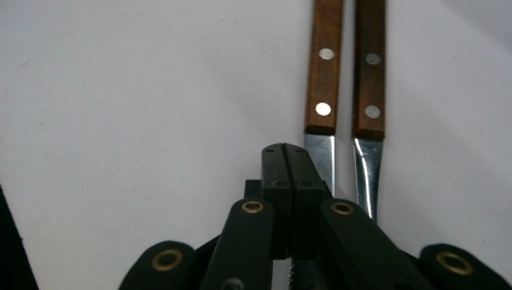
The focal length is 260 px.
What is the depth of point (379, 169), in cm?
10.9
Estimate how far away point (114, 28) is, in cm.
14.4
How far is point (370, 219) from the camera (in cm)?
6.4
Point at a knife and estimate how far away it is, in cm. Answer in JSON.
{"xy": [368, 116], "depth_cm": 10.8}
